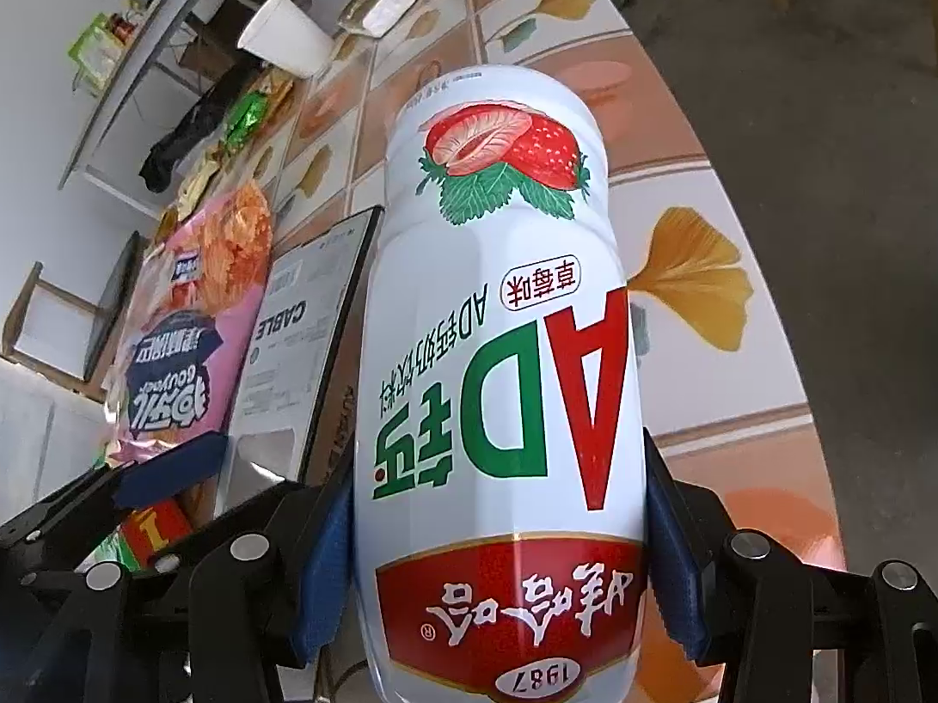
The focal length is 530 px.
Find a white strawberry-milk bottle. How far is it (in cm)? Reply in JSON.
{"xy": [498, 392], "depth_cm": 8.7}
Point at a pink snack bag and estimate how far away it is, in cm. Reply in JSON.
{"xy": [197, 298], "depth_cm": 34.7}
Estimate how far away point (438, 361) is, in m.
0.093
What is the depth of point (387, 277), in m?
0.110
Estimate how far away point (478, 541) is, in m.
0.079
